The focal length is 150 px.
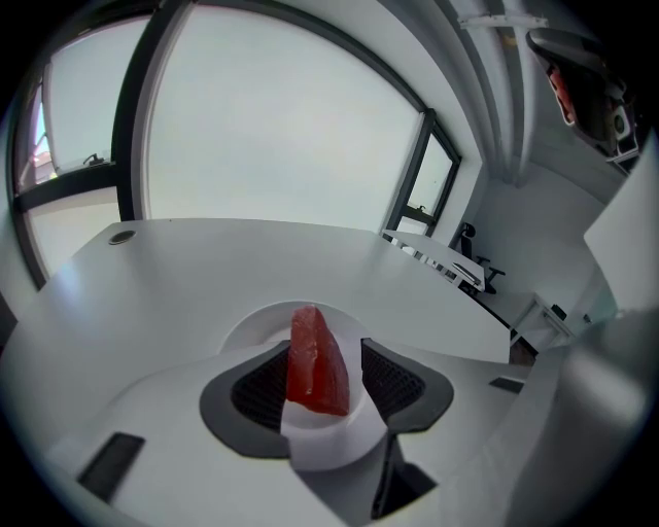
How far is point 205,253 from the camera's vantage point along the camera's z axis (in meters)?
0.246

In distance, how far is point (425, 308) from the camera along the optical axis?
29.2cm

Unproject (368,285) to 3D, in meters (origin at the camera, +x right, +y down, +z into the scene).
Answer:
(0.079, 0.043, 0.309)

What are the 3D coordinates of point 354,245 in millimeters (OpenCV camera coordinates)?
(78, -59, 472)

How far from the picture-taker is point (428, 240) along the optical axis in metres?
1.123

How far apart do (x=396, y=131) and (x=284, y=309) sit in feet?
4.415

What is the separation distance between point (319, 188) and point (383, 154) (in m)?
0.557

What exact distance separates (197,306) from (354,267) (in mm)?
305

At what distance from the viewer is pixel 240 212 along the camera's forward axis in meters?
0.712

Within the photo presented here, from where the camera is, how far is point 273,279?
0.249 m

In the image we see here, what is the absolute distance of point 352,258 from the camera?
38.8 cm

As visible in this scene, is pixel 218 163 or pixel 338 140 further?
pixel 338 140

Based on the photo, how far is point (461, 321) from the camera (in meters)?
0.280

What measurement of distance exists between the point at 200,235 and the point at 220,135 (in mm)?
554

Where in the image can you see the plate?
(253,322)

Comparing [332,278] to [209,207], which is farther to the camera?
[209,207]

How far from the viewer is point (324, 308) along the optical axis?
191mm

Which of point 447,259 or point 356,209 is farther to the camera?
point 356,209
